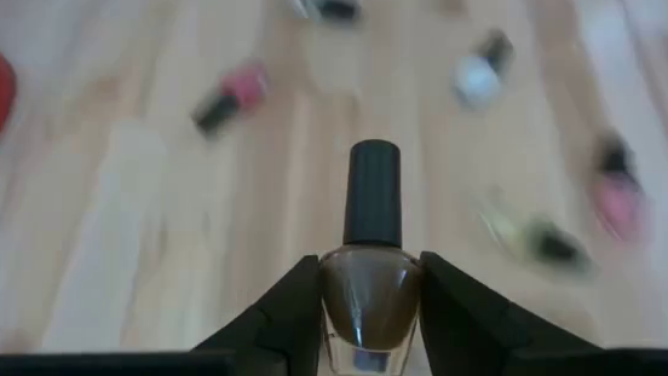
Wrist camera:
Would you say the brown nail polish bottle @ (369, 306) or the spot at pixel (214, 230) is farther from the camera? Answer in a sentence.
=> From the camera's viewpoint, the farther of the brown nail polish bottle @ (369, 306) and the spot at pixel (214, 230) is the spot at pixel (214, 230).
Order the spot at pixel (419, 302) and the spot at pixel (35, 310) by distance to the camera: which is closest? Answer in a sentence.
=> In the comparison between the spot at pixel (419, 302) and the spot at pixel (35, 310), the closer to the camera is the spot at pixel (419, 302).
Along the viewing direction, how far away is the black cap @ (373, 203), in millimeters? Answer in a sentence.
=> The camera's distance to the black cap @ (373, 203) comes out to 108 mm.
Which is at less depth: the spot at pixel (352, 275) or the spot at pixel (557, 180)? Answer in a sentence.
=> Looking at the spot at pixel (352, 275) and the spot at pixel (557, 180), the camera sits closer to the spot at pixel (352, 275).
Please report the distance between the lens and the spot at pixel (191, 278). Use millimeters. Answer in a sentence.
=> The depth of the spot at pixel (191, 278) is 238 mm.
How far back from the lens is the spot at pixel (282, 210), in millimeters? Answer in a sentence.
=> The range from the camera to the spot at pixel (282, 210) is 257 mm.
